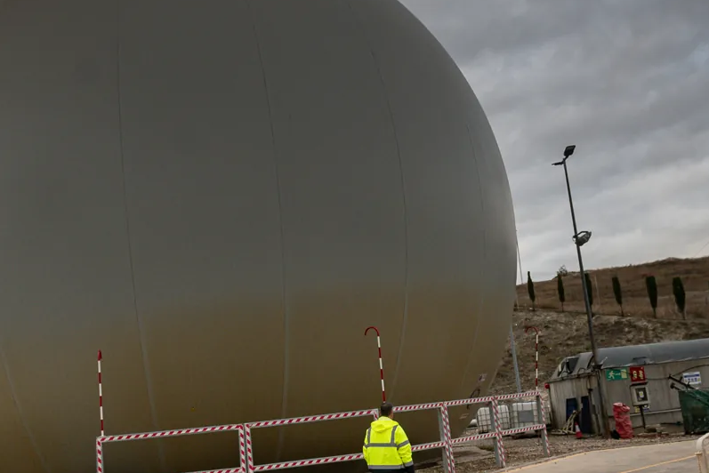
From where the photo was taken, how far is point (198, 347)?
9.52 meters

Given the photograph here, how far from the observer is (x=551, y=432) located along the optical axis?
23.8m

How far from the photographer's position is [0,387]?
31.6 ft

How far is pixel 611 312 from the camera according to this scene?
7771 cm

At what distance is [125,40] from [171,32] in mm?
551

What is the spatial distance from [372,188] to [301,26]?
2349mm

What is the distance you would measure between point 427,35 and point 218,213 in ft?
17.1

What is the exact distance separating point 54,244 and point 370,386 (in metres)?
4.21

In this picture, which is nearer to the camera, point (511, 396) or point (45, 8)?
point (45, 8)

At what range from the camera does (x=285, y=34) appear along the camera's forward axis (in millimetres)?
10578

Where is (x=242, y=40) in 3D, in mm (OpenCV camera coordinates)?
(-1386, -2426, 10306)

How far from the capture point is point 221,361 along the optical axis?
963 cm

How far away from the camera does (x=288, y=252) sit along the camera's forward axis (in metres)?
9.70

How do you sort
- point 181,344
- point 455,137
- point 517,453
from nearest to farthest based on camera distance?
point 181,344 < point 455,137 < point 517,453

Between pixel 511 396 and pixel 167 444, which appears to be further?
pixel 511 396

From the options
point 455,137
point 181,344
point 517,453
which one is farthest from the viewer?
point 517,453

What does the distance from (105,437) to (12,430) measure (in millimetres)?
1328

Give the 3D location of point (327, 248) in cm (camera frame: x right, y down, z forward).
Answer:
(-32, 14, 994)

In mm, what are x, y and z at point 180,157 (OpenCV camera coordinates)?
(-2005, -905, 9583)

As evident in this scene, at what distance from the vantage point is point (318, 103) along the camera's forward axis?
10.3 metres

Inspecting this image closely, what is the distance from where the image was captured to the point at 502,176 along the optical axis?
13245 mm

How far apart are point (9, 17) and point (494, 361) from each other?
861cm

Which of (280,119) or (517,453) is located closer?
(280,119)
